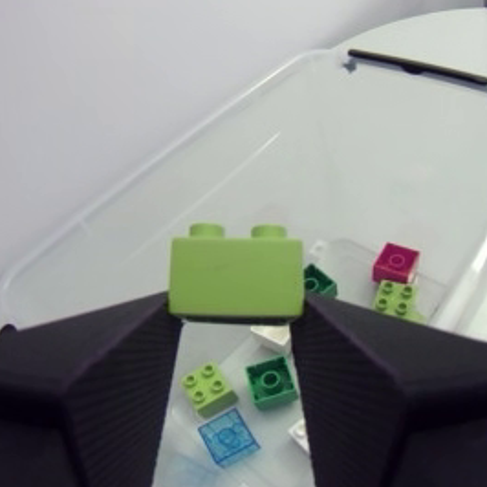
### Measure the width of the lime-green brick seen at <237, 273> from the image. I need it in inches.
0.8 in.

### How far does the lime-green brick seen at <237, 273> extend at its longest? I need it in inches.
1.2 in.

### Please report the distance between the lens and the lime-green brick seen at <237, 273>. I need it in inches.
3.6 in.

